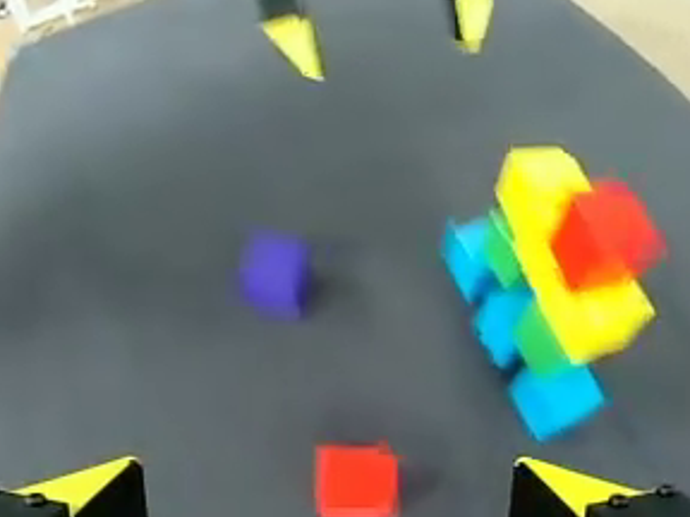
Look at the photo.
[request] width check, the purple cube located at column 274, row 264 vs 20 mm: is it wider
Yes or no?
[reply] Yes.
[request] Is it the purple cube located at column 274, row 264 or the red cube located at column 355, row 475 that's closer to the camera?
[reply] The red cube.
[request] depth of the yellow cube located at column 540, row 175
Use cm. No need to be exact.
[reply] 21 cm.
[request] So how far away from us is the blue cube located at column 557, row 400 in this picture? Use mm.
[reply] 217 mm.
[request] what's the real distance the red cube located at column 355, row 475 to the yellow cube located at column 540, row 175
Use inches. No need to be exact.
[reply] 6 in.
